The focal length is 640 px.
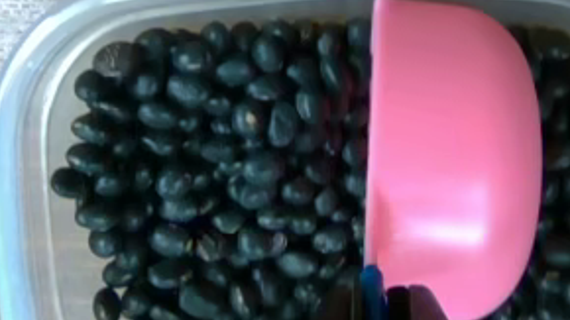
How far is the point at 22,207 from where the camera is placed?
15.8cm

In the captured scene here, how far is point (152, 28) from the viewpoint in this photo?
15.4 centimetres

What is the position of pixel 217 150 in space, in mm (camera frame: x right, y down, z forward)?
(-16, -3, 166)

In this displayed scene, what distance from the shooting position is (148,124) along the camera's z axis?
0.165 metres

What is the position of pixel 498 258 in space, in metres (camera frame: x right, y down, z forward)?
(0.043, 0.020, 0.125)

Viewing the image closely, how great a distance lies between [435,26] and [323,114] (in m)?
0.041

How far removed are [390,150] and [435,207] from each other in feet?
0.046

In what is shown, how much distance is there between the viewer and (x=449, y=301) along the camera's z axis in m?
0.128

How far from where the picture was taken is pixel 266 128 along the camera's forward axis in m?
0.163

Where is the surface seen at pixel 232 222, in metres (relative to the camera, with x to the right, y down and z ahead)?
(-0.012, 0.016, 0.171)

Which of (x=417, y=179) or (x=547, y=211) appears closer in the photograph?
(x=417, y=179)

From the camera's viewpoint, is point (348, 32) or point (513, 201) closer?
point (513, 201)

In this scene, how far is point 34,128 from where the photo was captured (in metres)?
0.155

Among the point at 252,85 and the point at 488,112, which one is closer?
the point at 488,112

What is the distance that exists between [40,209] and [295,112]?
0.209 feet

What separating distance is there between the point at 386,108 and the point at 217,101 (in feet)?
0.177

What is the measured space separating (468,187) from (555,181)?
5.2 cm

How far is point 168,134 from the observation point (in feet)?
0.545

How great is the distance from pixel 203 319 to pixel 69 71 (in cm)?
7.2

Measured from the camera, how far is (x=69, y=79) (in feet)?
0.504

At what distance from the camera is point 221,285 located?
0.580 ft
